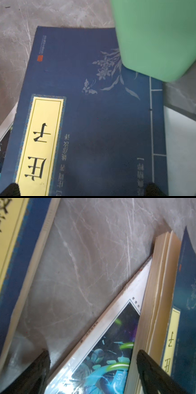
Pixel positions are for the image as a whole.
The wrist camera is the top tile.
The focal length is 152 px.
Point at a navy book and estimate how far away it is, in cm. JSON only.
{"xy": [92, 113], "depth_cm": 13.9}
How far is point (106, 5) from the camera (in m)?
0.19
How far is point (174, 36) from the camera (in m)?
0.08
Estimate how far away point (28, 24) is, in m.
0.23
